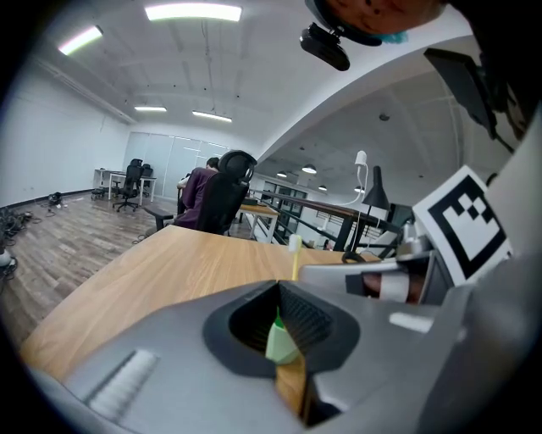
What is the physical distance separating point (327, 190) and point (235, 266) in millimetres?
7052

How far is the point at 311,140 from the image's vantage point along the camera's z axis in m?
4.040

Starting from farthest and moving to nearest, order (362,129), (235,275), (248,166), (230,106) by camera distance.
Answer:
(230,106) > (362,129) > (248,166) > (235,275)

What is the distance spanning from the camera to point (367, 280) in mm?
102

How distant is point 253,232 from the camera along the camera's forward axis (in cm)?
241.6

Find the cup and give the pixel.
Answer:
(280,341)

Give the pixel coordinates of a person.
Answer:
(201, 194)

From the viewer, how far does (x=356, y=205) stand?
5.686 meters

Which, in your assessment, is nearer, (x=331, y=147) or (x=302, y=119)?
(x=302, y=119)

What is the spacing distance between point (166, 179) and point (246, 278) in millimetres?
5280

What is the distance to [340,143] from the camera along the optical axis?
369.0cm

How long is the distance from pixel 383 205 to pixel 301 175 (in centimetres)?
604.1

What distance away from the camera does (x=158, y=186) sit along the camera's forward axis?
3.653 metres

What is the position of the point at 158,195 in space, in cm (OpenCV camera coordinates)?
(-416.4, -79.5, 371.8)

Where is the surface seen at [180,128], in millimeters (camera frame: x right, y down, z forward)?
(-3247, -3131, 3384)

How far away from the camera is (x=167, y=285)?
190 millimetres

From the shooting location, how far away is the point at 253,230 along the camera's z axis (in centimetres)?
239.1

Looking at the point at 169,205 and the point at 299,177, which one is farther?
the point at 299,177

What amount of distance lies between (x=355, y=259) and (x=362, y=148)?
4.652 meters
